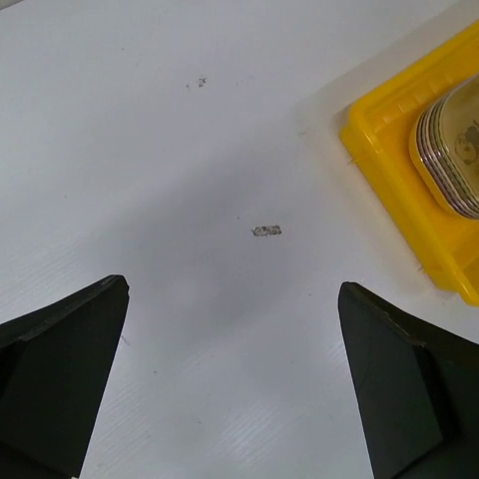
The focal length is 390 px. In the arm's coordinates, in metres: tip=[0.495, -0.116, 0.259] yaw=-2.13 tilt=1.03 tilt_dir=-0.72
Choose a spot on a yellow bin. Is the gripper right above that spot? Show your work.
Yellow bin: at (471, 258)
Spot straight below the gripper: (180, 290)
Offset right in the image ~ 0.346 m
Offset up in the image ~ 0.039 m
Image right, in the arm's axes = (cos(yaw), sin(yaw)) = (cos(-2.13), sin(-2.13)) = (-0.531, -0.848)
Image up, in the arm's axes = (-sin(yaw), cos(yaw)) = (0.848, -0.531)
Move = offset right * image right + offset up * image up = 0.346 * (-0.531, -0.848) + 0.039 * (0.848, -0.531) = (-0.151, -0.314) m
Goal = tip + move = (0.495, -0.116) + (-0.151, -0.314) = (0.344, -0.430) m
Length of the move = sqrt((-0.151)**2 + (-0.314)**2) = 0.348 m
Lined up (within 0.02 m)? 0.348 >= 0.02, so no
